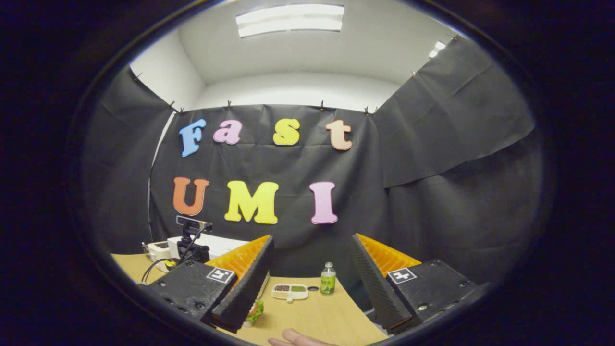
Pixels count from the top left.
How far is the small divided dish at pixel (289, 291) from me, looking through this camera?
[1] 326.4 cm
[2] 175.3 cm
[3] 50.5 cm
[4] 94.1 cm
[3] 50.5 cm
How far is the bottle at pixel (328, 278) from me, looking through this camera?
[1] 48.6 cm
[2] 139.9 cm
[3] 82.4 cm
[1] 48.6 cm
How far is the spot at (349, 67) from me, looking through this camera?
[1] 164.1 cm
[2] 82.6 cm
[1] 164.1 cm
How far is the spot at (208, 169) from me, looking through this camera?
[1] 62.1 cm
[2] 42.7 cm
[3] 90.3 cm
[3] 90.3 cm
